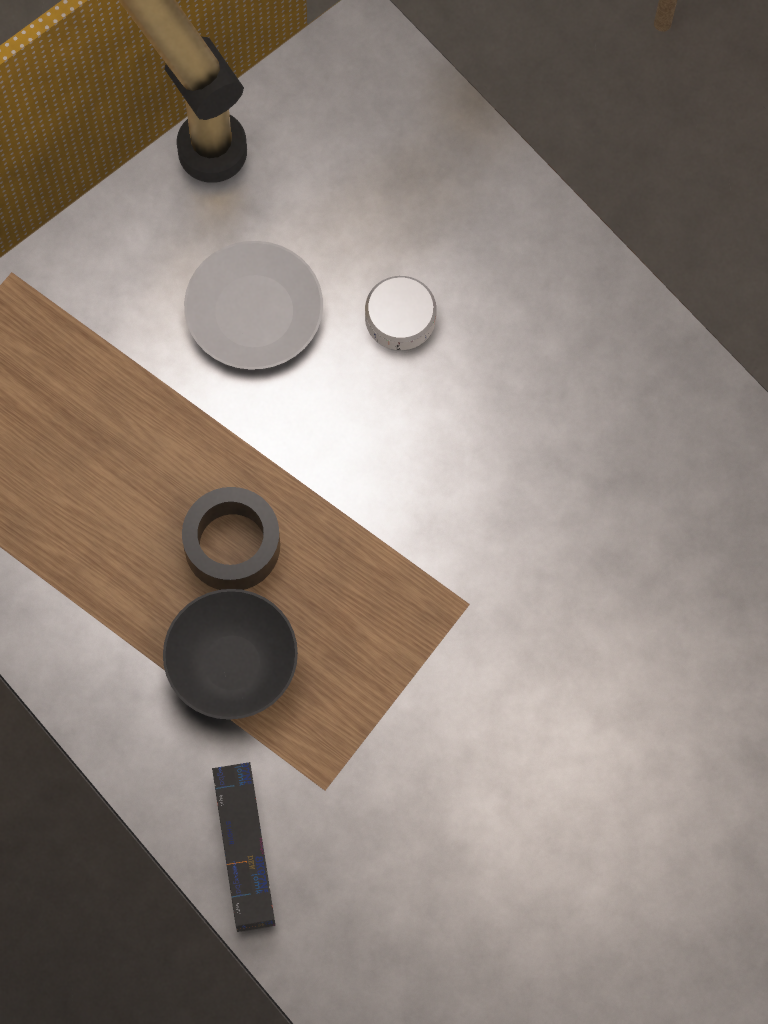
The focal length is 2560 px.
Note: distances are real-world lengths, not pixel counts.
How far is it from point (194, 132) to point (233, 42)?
0.431m

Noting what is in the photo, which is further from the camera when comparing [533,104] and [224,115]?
[533,104]

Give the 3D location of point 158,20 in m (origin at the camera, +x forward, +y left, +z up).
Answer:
(2.709, 0.239, 0.521)

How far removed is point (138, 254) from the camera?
3.083 metres

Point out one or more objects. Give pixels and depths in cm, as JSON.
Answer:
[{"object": "plate", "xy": [253, 305], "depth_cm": 306.0}]

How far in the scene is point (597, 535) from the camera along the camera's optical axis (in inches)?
117.33

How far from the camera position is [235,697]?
2.908m

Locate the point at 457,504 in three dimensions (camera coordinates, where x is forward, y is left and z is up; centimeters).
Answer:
(299.0, -8.6, 0.9)

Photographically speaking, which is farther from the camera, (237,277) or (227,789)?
(237,277)

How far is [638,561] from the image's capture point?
9.747ft

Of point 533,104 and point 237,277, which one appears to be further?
point 533,104

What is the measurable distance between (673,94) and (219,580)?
1.475 metres

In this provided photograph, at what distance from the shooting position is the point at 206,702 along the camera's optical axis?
2893 millimetres

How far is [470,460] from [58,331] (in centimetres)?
51.6

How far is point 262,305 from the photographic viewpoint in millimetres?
3060

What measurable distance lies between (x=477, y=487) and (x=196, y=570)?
0.345 metres

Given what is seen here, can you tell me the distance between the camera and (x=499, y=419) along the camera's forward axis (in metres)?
3.023

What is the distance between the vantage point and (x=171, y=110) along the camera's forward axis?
3456mm
